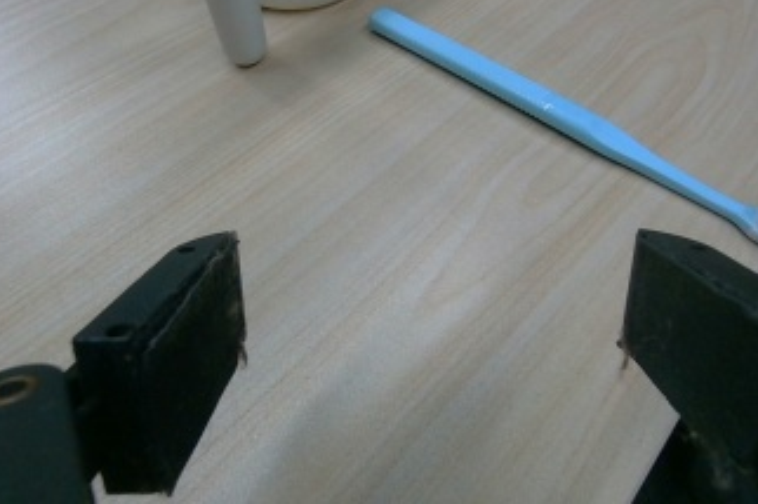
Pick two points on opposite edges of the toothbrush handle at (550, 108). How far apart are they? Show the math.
Physical size ≈ 15.4 cm
Edge pixels: (373, 14), (745, 212)
Size in the image = √((745 - 373)² + (212 - 14)²) = 421 px
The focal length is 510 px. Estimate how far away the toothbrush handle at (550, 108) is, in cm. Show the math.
Depth = focal length · physical size / size in the image = 510 · 15.4 / 421 = 18.7 cm
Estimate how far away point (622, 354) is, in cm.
13.5
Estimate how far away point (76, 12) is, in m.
0.224
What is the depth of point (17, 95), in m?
0.192
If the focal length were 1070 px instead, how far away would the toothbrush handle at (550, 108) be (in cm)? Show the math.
Depth = focal length · physical size / size in the image = 1070 · 15.4 / 421 = 39.1 cm
